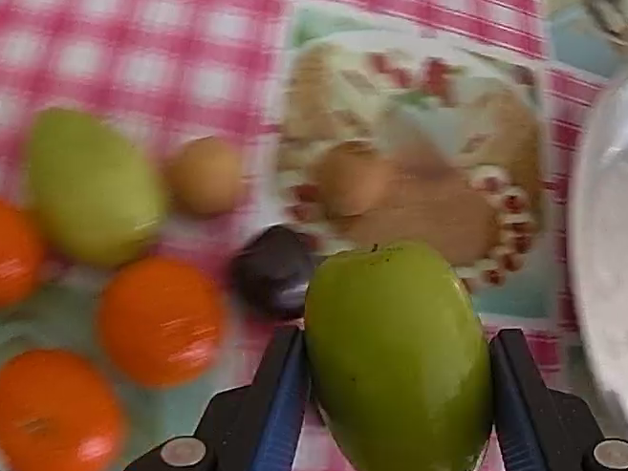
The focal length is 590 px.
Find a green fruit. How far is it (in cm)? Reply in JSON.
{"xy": [394, 331], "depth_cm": 10.0}
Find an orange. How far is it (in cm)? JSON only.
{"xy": [161, 310], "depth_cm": 14.7}
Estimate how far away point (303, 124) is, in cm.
21.5
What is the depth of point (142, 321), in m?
0.14
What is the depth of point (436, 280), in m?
0.11
